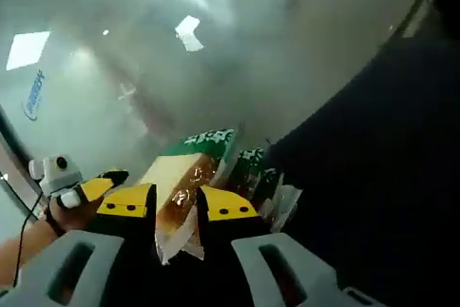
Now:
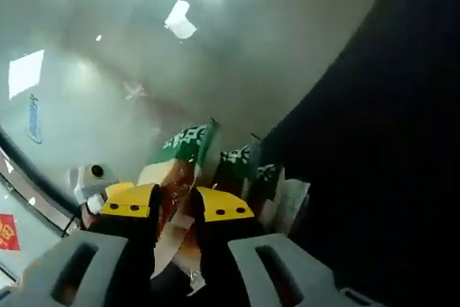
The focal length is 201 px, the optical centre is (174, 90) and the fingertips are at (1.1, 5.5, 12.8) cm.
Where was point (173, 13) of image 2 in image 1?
[182, 25]
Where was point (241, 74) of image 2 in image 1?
[235, 95]
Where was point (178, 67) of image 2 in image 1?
[177, 77]
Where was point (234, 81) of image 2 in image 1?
[226, 100]
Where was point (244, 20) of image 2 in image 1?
[251, 45]
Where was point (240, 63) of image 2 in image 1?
[238, 86]
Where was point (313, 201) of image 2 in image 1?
[299, 210]
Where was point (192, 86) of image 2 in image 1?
[186, 97]
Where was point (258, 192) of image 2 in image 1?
[260, 191]
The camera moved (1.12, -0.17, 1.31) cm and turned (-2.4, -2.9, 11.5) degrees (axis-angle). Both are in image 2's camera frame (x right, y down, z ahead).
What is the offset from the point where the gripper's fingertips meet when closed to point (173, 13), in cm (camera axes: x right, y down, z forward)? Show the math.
Same point in image 1: (182, 25)
Lens distortion: small
Without the rotation = (182, 25) rotated by (2.4, 2.9, -11.5) degrees = (178, 14)
Disparity in x = 178 - 173 = 5 px, too small to triangulate
Depth: about 32.2 cm
Right of the camera: about -0.2 cm
Down from the camera: about -13.0 cm
From the fingertips = (right, down, depth) - fingertips = (-0.2, -13.0, 32.2) - (1.1, 5.5, 12.8) = (-1.3, -18.5, 19.4) cm
If I closed now, would that point be between the fingertips? no
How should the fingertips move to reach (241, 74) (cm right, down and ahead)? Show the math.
Same point in image 1: (235, 95)
Lens distortion: small
Without the rotation = (235, 95) rotated by (2.4, 2.9, -11.5) degrees = (245, 73)
Disparity in x = 245 - 241 = 4 px, too small to triangulate
Depth: about 33.3 cm
Right of the camera: about 11.6 cm
Down from the camera: about -2.8 cm
From the fingertips = (right, down, depth) - fingertips = (11.6, -2.8, 33.3) - (1.1, 5.5, 12.8) = (10.5, -8.3, 20.5) cm
If I closed now, would that point be between the fingertips? no
